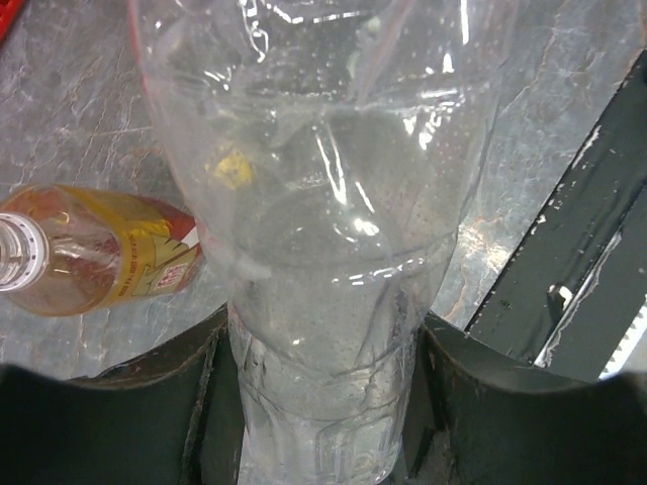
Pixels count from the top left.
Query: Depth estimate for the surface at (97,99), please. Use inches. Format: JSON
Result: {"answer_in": 12.8}
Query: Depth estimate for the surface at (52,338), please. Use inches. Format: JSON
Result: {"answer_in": 12.7}
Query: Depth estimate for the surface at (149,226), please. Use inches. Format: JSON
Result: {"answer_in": 8.9}
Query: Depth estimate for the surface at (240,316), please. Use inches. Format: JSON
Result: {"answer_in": 4.5}
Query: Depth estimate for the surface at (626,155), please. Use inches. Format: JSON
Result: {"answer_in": 13.1}
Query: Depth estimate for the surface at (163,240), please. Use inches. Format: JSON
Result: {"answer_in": 9.3}
